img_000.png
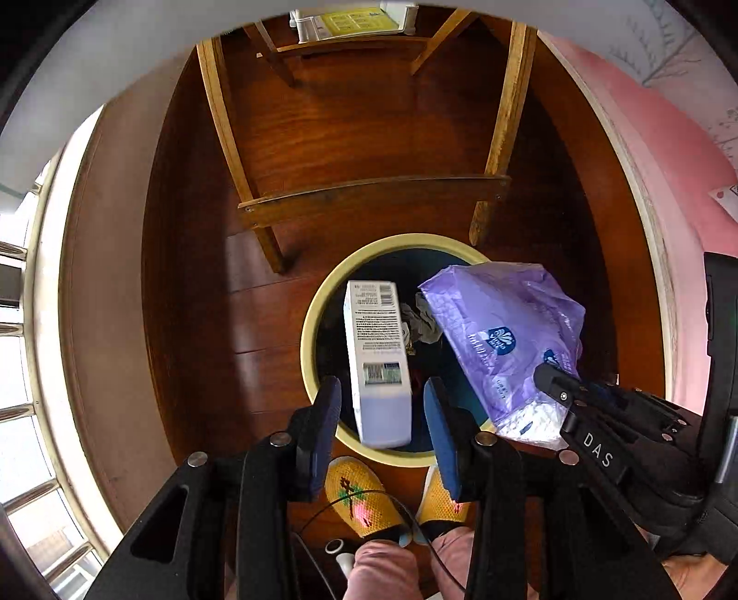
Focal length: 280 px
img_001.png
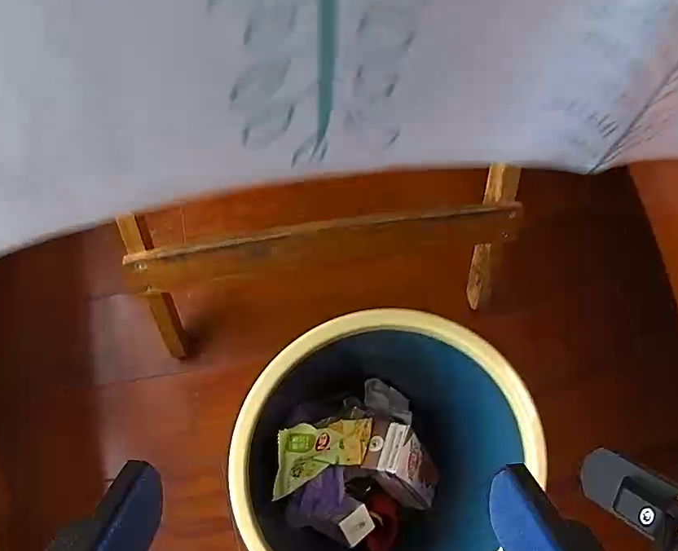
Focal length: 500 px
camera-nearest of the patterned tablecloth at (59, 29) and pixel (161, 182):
patterned tablecloth at (59, 29)
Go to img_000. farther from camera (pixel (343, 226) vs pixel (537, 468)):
pixel (343, 226)
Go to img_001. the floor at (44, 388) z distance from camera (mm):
660
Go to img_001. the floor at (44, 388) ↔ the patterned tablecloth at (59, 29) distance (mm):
743
